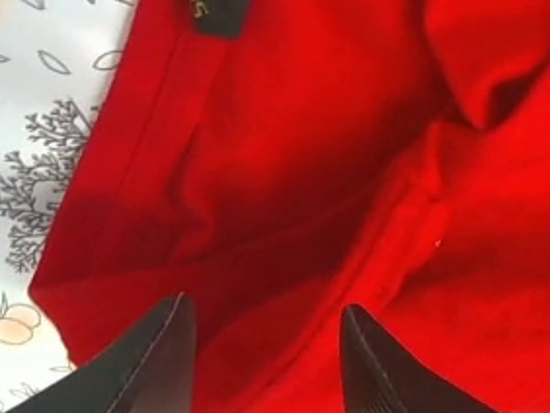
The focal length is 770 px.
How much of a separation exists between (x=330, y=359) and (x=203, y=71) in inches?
2.86

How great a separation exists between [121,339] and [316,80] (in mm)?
85

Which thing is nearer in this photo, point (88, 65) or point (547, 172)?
point (88, 65)

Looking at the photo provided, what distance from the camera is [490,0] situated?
16.9 cm

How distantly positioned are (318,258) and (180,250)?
0.113 ft

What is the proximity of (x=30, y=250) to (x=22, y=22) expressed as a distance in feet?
0.197

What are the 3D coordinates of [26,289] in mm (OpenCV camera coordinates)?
(-65, 22, 200)

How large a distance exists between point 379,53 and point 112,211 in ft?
0.239

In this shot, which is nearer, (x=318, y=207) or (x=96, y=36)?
(x=96, y=36)

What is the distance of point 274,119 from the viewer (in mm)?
180

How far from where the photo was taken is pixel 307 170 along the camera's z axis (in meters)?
0.189

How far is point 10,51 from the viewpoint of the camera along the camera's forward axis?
16.5 cm

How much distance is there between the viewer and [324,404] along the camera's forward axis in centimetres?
19.3

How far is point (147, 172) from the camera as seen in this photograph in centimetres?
18.0

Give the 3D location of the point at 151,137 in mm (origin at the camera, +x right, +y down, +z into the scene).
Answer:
(-28, -16, 176)

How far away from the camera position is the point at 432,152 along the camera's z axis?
0.598 ft

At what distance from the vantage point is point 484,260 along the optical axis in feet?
0.661

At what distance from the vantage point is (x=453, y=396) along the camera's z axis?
9.4cm

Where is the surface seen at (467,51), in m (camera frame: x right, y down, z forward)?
(0.042, -0.034, 0.169)

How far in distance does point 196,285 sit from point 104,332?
0.083ft

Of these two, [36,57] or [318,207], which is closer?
[36,57]
